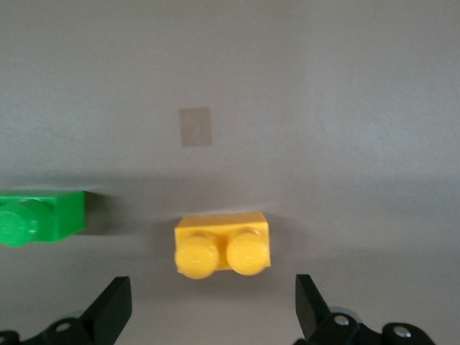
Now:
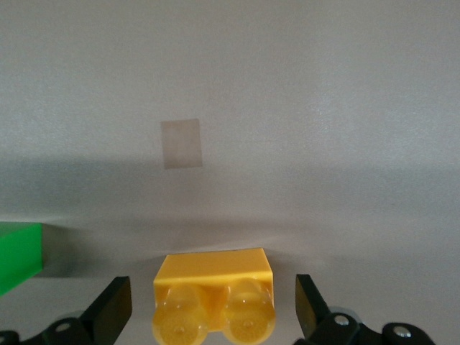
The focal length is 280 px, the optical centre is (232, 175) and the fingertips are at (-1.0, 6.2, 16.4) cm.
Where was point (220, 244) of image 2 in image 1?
[226, 208]
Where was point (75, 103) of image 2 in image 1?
[110, 94]
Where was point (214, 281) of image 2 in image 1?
[221, 229]
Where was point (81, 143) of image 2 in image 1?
[116, 126]
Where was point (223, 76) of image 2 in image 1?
[228, 72]
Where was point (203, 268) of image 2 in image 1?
[212, 222]
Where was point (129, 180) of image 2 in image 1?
[153, 156]
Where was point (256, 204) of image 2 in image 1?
[256, 176]
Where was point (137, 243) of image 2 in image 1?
[160, 207]
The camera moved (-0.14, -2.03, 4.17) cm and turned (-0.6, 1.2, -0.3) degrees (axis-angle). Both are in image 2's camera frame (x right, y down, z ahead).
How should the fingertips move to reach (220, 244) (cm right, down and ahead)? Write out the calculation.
Match in image 1: (226, 208)
Lens distortion: small
Without the rotation = (226, 208) rotated by (0.6, -1.2, 0.3) degrees = (220, 205)
Disparity in y = 205 - 244 = -39 px
Pixels from centre = 205 - 175 = 30 px
Depth = (focal length × move down - pixels from centre × move ahead) / disparity = (280 × (-2.03) - 30 × 4.17) / (-39) = (-568.4 - 125.1) / (-39) = -693.5 / (-39) = 17.8 cm
Right of the camera = (x - centre x) × depth / focal length = (220 - 232) × 17.8 / 280 = -0.8 cm
Down from the camera = (y - centre y) × depth / focal length = (244 - 175) × 17.8 / 280 = 4.4 cm
From the fingertips = (right, down, depth) - fingertips = (-0.8, 4.4, 17.8) - (-1.0, 6.2, 16.4) = (0.2, -1.8, 1.4) cm
Between the fingers? no
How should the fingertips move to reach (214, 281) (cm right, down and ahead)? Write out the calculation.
Match in image 1: (221, 229)
Lens distortion: small
Without the rotation = (221, 229) rotated by (0.6, -1.2, 0.3) degrees = (215, 226)
Disparity in y = 226 - 281 = -55 px
Pixels from centre = 226 - 175 = 51 px
Depth = (focal length × move down - pixels from centre × move ahead) / disparity = (280 × (-2.03) - 51 × 4.17) / (-55) = (-568.4 - 212.67) / (-55) = -781.07 / (-55) = 14.2 cm
Right of the camera = (x - centre x) × depth / focal length = (214 - 232) × 14.2 / 280 = -0.9 cm
Down from the camera = (y - centre y) × depth / focal length = (281 - 175) × 14.2 / 280 = 5.4 cm
From the fingertips = (right, down, depth) - fingertips = (-0.9, 5.4, 14.2) - (-1.0, 6.2, 16.4) = (0.1, -0.8, -2.2) cm
Between the fingers? maybe
